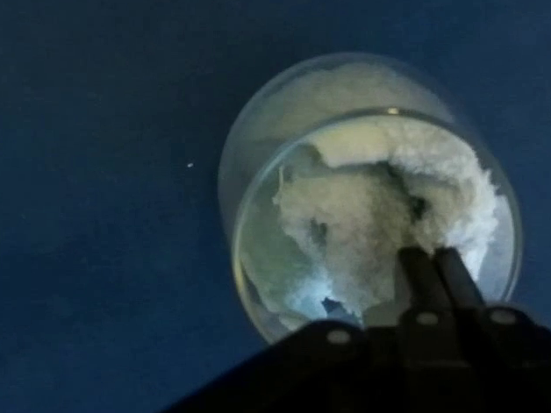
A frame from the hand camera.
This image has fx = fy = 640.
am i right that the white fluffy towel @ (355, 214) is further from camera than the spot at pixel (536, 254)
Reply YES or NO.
NO
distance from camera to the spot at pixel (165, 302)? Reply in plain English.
About 28.3 centimeters from the camera.
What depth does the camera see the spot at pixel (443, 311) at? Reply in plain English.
I'd say 12.7 centimeters.
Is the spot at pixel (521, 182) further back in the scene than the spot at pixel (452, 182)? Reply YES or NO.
YES
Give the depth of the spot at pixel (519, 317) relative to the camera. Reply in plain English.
It's about 12.5 centimeters away.
